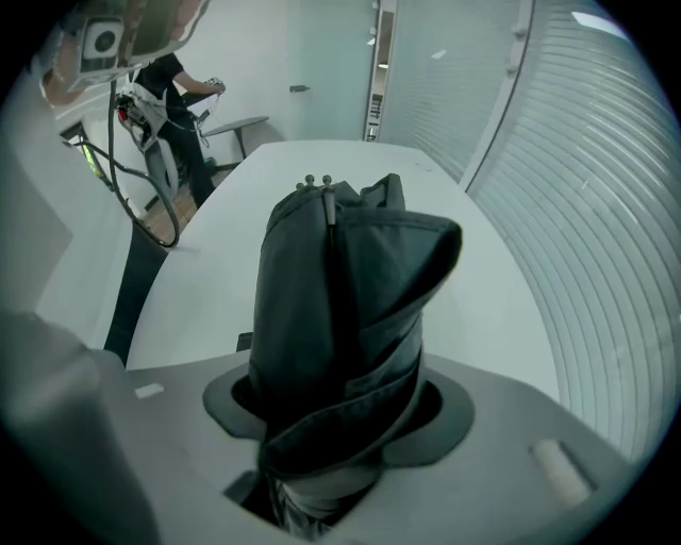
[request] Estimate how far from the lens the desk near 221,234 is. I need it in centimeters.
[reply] about 21.8 centimeters
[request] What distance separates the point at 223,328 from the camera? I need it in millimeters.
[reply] about 143 millimeters
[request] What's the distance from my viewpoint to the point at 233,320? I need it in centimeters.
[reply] about 14.8 centimeters
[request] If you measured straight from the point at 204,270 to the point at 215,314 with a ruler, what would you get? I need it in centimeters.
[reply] about 7.3 centimeters
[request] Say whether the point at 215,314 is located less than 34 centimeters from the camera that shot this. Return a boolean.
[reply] true
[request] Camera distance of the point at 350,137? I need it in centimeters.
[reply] about 178.9 centimeters
